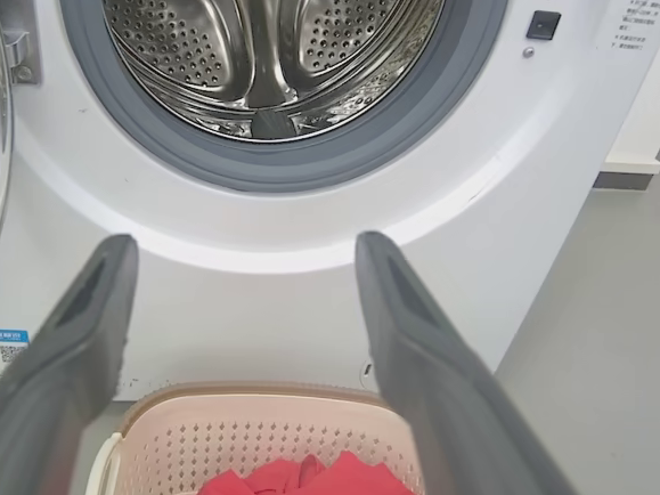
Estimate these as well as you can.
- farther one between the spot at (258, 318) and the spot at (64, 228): spot at (258, 318)
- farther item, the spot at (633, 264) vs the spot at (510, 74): spot at (633, 264)
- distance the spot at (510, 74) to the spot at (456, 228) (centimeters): 15
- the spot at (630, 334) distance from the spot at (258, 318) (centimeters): 66
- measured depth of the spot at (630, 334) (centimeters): 95
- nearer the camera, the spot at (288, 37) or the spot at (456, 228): spot at (456, 228)
